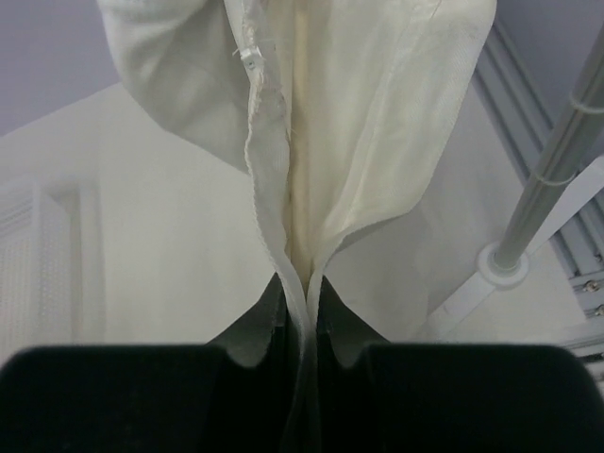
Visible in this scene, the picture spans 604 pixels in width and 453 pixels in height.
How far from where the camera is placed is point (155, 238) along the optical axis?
64.6cm

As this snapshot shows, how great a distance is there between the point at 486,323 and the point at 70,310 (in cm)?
64.3

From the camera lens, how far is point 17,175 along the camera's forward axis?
2.718 ft

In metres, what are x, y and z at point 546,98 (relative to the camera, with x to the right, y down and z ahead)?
(0.347, -0.190, 0.526)

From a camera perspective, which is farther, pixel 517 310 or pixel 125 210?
pixel 125 210

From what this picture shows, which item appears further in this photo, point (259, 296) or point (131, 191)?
point (131, 191)

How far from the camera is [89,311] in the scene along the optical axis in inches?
25.21

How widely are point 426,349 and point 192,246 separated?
2.023 feet

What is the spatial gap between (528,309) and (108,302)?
0.639 metres

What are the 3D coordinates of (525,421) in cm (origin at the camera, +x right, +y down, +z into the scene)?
(1.8, 1.6, 3.0)

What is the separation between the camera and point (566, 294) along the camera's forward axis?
429 millimetres

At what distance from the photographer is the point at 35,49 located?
2.368 feet

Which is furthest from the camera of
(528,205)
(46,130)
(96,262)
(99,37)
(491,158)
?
(46,130)

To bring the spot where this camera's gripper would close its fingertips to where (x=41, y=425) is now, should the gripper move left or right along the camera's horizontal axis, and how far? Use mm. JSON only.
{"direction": "left", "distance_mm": 20}

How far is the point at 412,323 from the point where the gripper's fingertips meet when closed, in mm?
365

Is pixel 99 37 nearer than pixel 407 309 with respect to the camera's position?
No

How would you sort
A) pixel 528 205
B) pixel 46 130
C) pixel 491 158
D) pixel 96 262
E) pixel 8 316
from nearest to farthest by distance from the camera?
1. pixel 528 205
2. pixel 491 158
3. pixel 8 316
4. pixel 96 262
5. pixel 46 130

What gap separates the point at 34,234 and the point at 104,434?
695mm

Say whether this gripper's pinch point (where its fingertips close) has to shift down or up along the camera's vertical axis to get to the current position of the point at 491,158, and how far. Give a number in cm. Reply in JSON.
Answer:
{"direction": "up", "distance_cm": 12.0}

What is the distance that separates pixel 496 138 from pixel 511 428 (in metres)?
0.566

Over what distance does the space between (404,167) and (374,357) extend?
0.107m

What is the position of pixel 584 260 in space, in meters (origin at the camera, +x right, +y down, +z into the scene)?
(0.342, 0.036, 0.448)

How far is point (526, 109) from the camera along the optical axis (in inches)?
20.85

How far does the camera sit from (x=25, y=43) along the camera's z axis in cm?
70.8

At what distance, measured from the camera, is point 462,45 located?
142 mm

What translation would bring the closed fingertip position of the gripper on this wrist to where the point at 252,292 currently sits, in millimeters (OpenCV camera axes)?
(-78, 73, 407)

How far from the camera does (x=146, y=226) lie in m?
0.661
